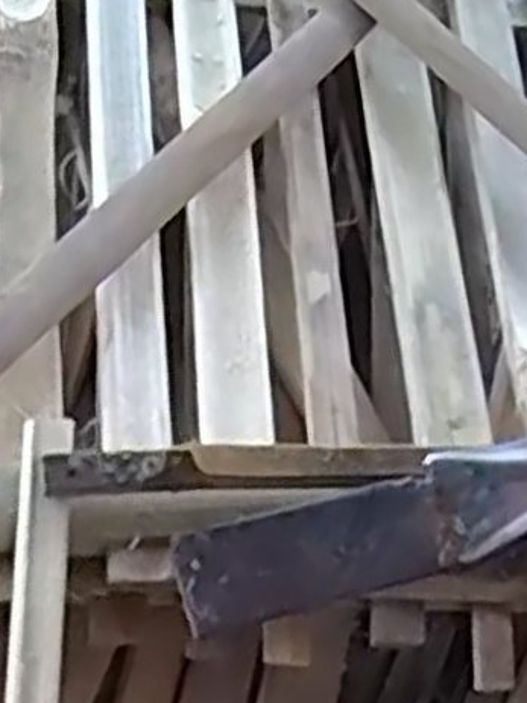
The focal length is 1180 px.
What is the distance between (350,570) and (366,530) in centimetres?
1.5

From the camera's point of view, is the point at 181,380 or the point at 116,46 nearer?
the point at 181,380

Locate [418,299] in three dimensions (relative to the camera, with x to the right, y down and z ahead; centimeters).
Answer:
(6.6, -2.2, 50.0)

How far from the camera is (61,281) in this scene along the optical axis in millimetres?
451

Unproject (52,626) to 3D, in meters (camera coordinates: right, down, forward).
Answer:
(-0.071, 0.092, 0.409)

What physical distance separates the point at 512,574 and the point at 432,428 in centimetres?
6.5

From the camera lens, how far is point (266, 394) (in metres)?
0.471

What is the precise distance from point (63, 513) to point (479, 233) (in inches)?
8.89

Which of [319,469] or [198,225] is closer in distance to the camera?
[319,469]

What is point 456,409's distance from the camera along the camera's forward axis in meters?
0.485

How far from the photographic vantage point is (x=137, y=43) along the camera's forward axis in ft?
1.693

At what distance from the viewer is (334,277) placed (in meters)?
0.493

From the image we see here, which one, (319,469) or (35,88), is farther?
(35,88)

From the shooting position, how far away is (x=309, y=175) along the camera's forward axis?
1.678 feet

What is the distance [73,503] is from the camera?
0.417 m

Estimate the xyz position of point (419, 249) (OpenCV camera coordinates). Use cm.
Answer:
(6.8, -4.4, 50.9)

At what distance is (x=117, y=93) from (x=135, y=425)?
0.154 m

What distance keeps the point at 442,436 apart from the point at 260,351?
0.082 meters

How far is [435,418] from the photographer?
1.581 feet

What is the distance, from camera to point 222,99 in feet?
1.638

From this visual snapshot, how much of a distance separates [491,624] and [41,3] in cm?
32.1
